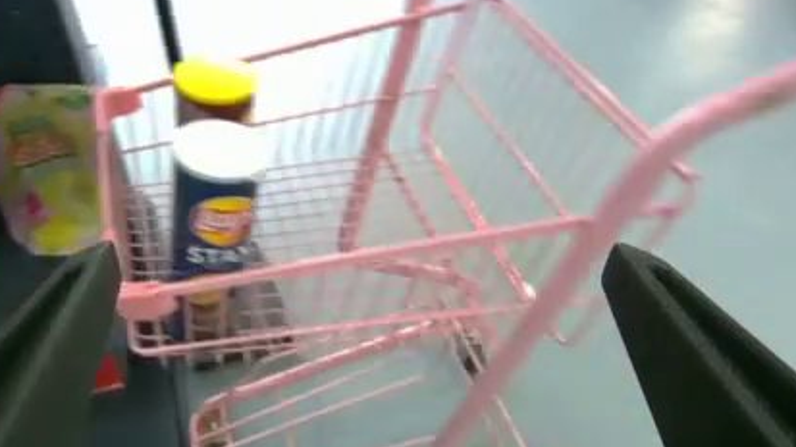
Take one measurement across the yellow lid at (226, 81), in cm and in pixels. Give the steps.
Real size: about 6.6 cm
Edge pixels: (174, 81), (255, 81)
Size in pixels = 255 - 174 = 81 px
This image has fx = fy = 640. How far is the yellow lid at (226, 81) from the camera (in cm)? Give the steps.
Depth = focal length * real size / size in pixels = 640 * 6.6 / 81 = 52.1 cm
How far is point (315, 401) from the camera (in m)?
1.235
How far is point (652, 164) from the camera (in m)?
0.444
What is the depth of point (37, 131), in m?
0.734
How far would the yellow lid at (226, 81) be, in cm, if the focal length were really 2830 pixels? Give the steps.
Depth = focal length * real size / size in pixels = 2830 * 6.6 / 81 = 230.6 cm
